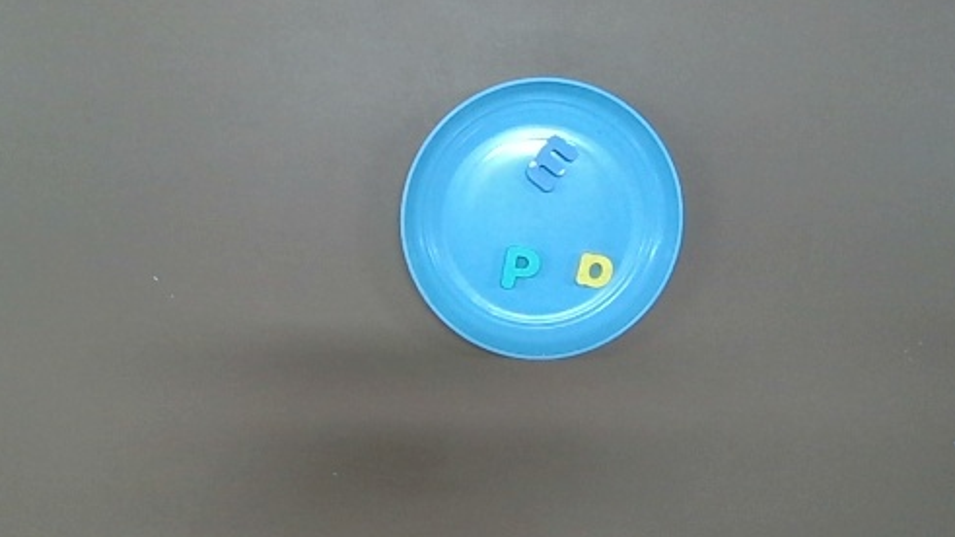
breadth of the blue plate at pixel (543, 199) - 197 millimeters
